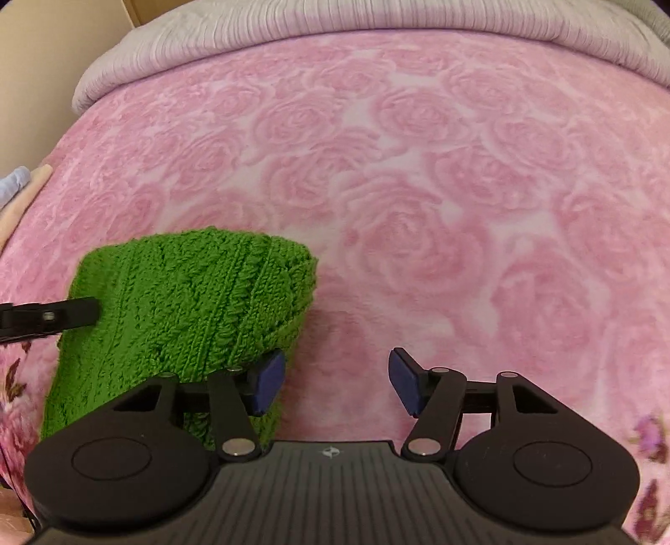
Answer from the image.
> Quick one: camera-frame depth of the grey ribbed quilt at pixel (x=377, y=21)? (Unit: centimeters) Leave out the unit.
47.1
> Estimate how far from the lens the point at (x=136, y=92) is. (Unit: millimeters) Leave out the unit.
581
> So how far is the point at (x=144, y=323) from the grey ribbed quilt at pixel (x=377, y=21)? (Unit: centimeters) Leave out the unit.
68.1
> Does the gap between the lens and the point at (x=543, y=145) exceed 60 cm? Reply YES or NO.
NO
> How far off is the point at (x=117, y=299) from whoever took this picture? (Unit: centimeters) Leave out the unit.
15.2
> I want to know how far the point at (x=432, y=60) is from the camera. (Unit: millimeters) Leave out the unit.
385
